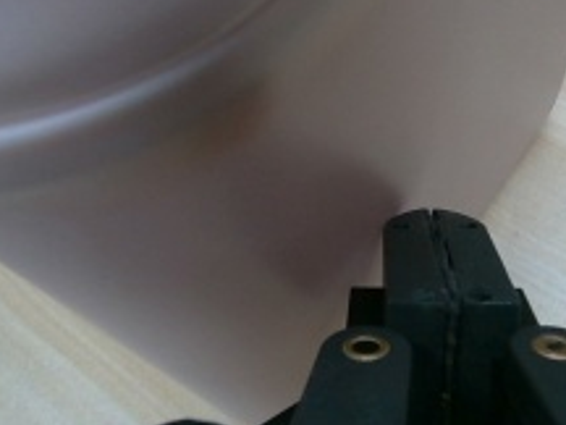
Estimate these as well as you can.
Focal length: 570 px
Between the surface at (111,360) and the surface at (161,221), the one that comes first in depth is the surface at (161,221).
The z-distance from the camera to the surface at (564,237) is sixteen centimetres.
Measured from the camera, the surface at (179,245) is seven centimetres away.
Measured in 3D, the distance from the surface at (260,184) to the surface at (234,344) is four centimetres.
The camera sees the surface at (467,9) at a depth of eight centimetres.
